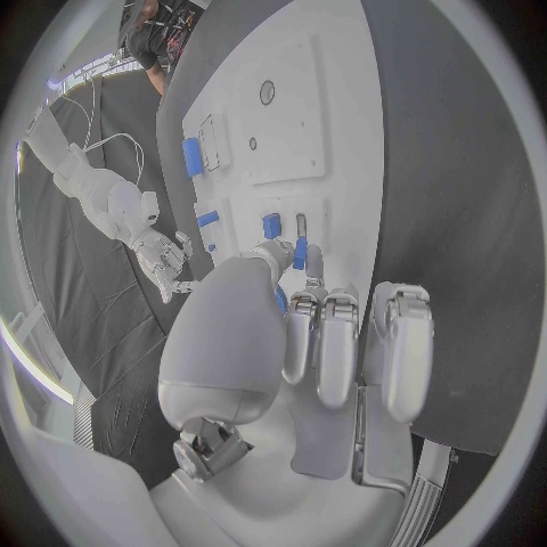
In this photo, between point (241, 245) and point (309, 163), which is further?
point (241, 245)

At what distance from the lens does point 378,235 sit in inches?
4.82

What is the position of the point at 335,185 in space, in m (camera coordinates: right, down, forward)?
(0.056, -0.067, 0.129)

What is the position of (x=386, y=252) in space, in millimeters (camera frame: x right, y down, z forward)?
(104, -17, 121)

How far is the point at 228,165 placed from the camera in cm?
21.9

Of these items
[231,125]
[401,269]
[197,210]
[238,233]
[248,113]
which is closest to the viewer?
[401,269]

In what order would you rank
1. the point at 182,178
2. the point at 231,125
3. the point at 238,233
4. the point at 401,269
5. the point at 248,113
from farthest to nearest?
the point at 182,178 → the point at 238,233 → the point at 231,125 → the point at 248,113 → the point at 401,269

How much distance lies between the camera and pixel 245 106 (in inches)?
5.80

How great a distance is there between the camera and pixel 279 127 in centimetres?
13.2

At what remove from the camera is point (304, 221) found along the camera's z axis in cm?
15.8

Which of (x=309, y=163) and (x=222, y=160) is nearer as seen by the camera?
(x=309, y=163)

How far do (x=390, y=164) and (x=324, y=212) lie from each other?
0.235ft

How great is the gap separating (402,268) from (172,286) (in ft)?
1.297

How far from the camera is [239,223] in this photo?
0.255m

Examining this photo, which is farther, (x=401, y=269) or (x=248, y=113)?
(x=248, y=113)

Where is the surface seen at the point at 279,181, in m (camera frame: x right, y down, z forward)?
(0.005, -0.088, 0.170)

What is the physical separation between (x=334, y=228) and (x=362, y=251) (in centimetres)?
3.4

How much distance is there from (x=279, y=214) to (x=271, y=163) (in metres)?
0.049

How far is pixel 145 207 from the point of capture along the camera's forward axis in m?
0.229

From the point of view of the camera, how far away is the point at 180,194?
0.444 m

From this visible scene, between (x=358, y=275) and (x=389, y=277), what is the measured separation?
0.032 m

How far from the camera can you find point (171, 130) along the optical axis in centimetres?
35.3

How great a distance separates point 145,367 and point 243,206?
1313 millimetres
